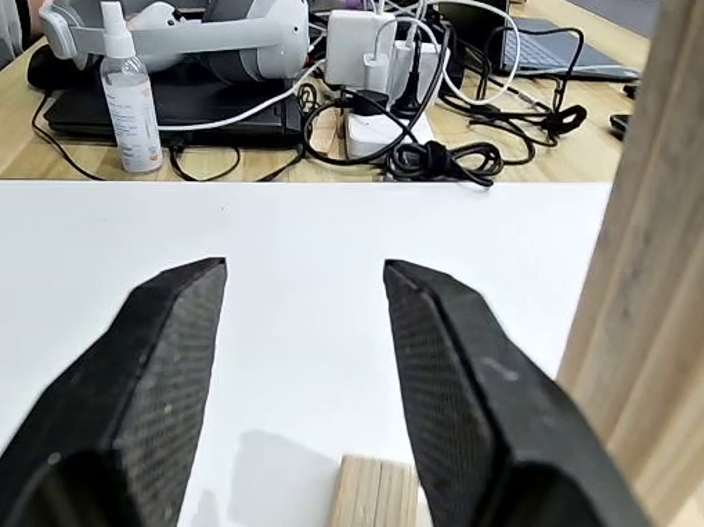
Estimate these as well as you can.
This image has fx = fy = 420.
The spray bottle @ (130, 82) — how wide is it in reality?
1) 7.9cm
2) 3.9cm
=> 2
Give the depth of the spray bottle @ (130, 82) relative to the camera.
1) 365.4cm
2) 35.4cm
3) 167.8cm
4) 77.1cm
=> 2
